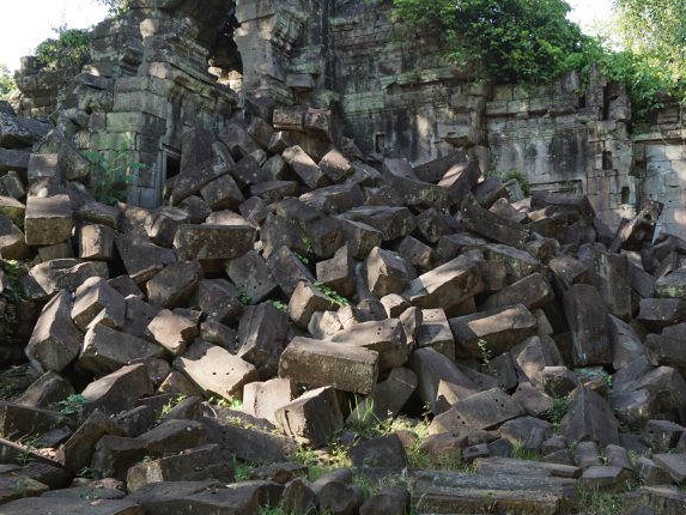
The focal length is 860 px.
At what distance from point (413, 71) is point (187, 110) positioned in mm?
4402

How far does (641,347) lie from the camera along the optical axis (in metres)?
7.57

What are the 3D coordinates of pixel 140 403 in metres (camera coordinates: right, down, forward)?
(-1.42, 1.02, 6.25)

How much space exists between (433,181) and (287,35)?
4.89 metres

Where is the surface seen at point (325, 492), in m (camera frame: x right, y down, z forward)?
(-0.09, 1.19, 4.45)

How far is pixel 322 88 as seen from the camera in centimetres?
1356

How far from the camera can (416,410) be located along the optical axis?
6762mm

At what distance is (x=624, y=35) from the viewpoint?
756 inches

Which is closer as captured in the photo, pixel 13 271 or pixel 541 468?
pixel 541 468

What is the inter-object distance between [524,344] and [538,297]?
59 centimetres

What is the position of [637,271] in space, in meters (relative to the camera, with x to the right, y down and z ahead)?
(3.02, 0.14, 8.63)

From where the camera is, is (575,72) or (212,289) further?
(575,72)

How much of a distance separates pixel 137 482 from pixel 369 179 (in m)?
5.14

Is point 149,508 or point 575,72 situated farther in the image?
point 575,72

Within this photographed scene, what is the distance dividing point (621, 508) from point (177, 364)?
3744mm

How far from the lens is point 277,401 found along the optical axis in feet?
21.0

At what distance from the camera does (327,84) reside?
44.9 feet

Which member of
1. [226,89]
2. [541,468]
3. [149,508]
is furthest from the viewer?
[226,89]

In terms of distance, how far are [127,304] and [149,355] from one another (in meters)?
0.60

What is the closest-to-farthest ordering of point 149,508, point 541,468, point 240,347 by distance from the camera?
point 149,508 < point 541,468 < point 240,347

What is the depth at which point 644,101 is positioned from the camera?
1221cm

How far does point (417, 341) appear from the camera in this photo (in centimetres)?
695

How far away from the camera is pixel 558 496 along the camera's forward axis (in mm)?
4422
